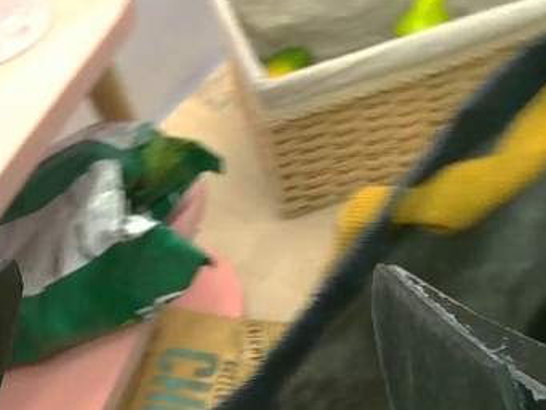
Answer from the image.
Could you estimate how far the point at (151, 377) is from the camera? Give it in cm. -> roughly 51.6 cm
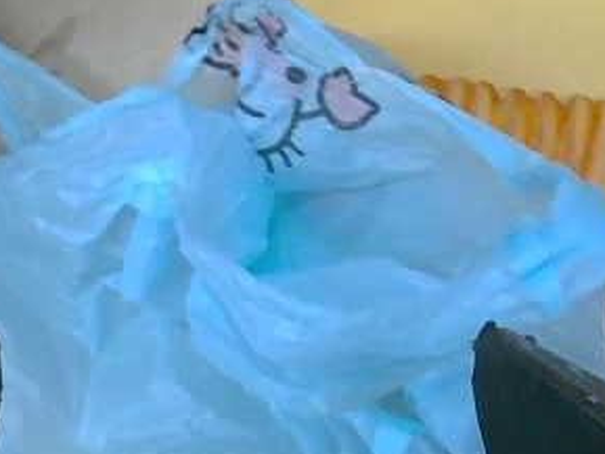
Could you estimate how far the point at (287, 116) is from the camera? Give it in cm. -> roughly 26.2 cm
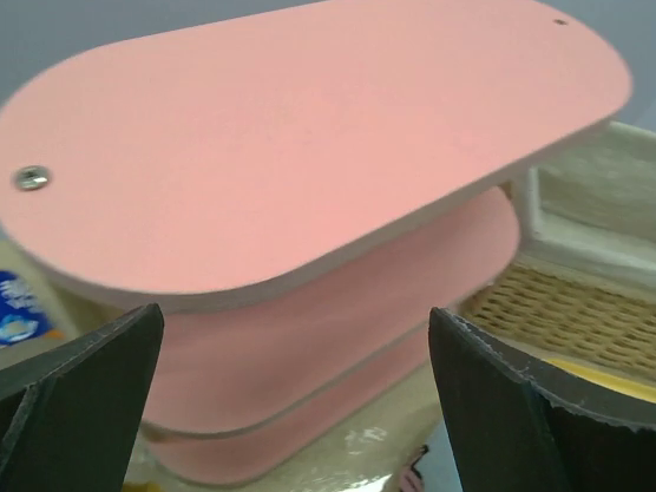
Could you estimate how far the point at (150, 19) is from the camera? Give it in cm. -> roughly 45.7 cm
